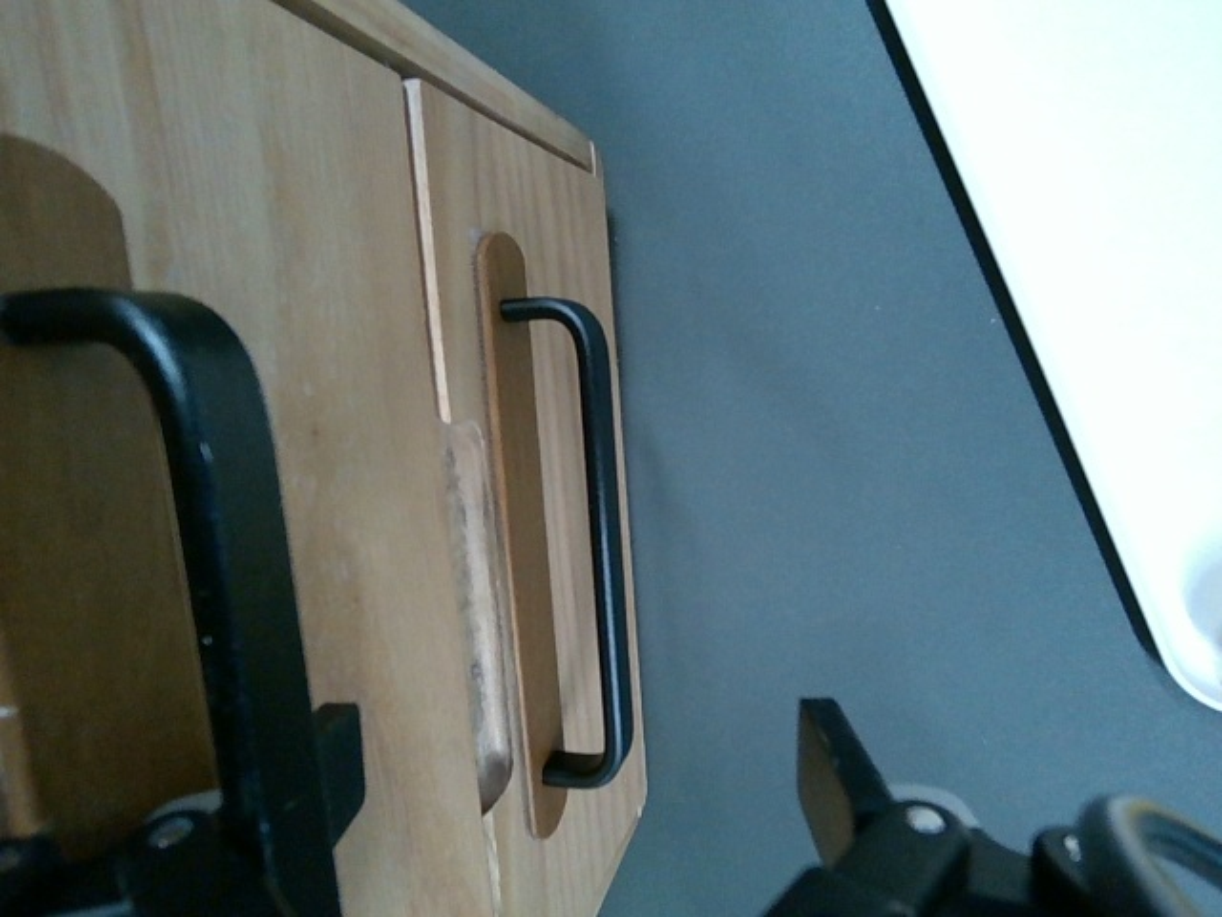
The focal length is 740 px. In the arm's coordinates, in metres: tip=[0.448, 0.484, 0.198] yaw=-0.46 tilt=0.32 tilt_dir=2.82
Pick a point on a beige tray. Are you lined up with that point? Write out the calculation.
Beige tray: at (1089, 230)
Spot straight below the gripper: (741, 492)
Error right in the image: about 0.140 m
Error up in the image: about 0.116 m
Image right, in the arm's axes = (cos(yaw), sin(yaw)) = (cos(-0.46), sin(-0.46)) = (0.896, -0.444)
Image up, in the arm's axes = (-sin(yaw), cos(yaw)) = (0.444, 0.896)
Move = error right * image right + error up * image up = 0.140 * (0.896, -0.444) + 0.116 * (0.444, 0.896) = (0.177, 0.042) m
Goal = tip + move = (0.448, 0.484) + (0.177, 0.042) = (0.625, 0.526) m
Distance to move = sqrt(0.177^2 + 0.042^2) = 0.182 m
Lined up (within 0.02 m)? 0.182 >= 0.02, so no
